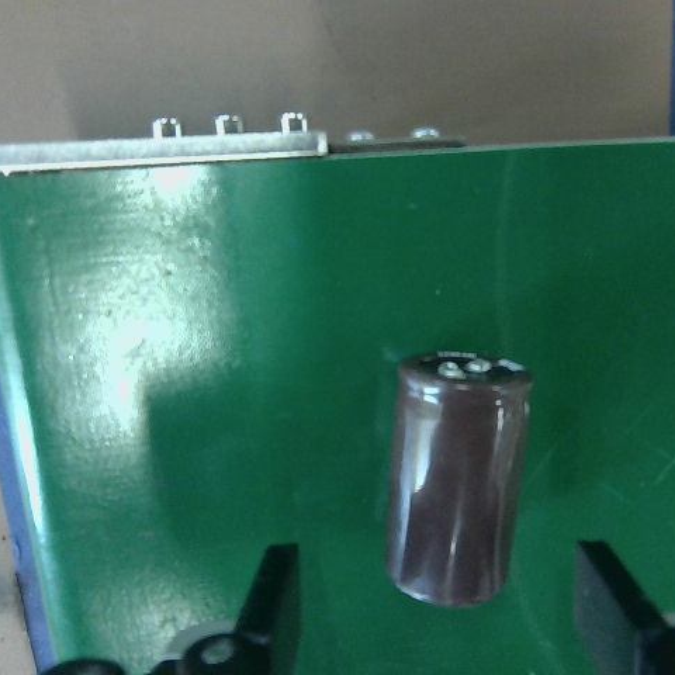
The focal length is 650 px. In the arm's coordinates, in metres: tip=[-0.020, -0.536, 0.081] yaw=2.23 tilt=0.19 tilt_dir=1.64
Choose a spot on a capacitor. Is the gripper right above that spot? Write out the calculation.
Capacitor: at (461, 411)
Going straight down, the gripper lands at: (433, 573)
Offset right in the image ≈ 0.001 m
Offset up in the image ≈ 0.049 m
Image right, in the arm's axes = (cos(yaw), sin(yaw)) = (cos(2.23), sin(2.23)) = (-0.612, 0.790)
Image up, in the arm's axes = (-sin(yaw), cos(yaw)) = (-0.790, -0.612)
Move = offset right * image right + offset up * image up = 0.001 * (-0.612, 0.790) + 0.049 * (-0.790, -0.612) = (-0.039, -0.029) m
New position = tip + move = (-0.020, -0.536) + (-0.039, -0.029) = (-0.059, -0.565) m
Distance to move = sqrt((-0.039)^2 + (-0.029)^2) = 0.049 m
Lined up (within 0.02 m)? 0.049 >= 0.02, so no
